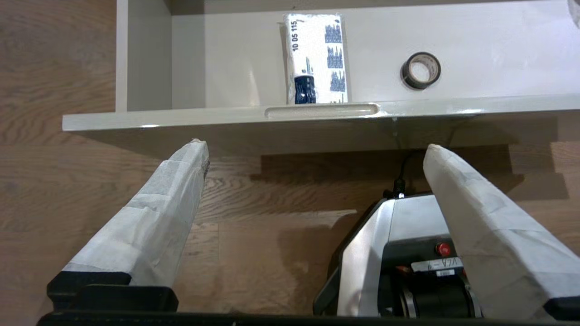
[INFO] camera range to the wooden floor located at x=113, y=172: 88 cm
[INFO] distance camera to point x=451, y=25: 53 cm
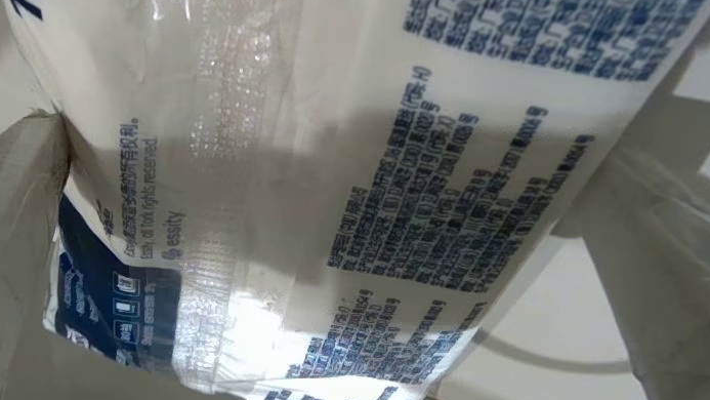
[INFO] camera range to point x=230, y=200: 12 cm
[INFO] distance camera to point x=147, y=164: 12 cm
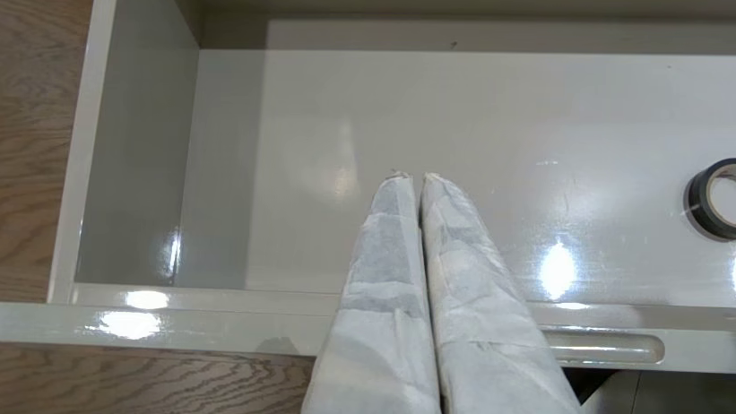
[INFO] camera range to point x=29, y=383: 82 cm
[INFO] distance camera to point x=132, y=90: 38 cm
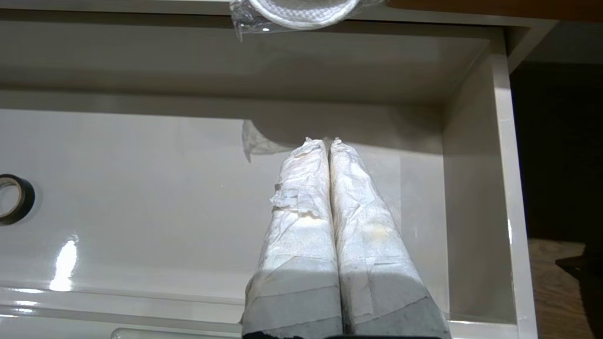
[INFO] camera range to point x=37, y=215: 43 cm
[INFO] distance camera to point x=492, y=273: 30 cm
